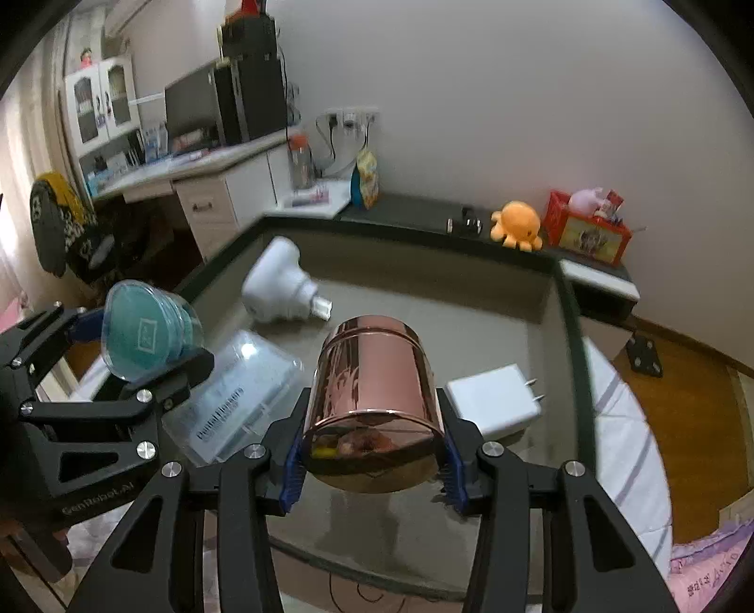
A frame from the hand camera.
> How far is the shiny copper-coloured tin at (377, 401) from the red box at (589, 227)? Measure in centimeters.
109.6 cm.
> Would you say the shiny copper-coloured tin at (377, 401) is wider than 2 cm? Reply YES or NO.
YES.
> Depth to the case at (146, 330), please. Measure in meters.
0.110 m.
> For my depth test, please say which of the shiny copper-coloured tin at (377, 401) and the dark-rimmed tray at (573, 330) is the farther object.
The dark-rimmed tray.
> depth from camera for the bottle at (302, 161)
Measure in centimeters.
108.5 cm.
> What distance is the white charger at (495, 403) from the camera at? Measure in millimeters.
146 mm.
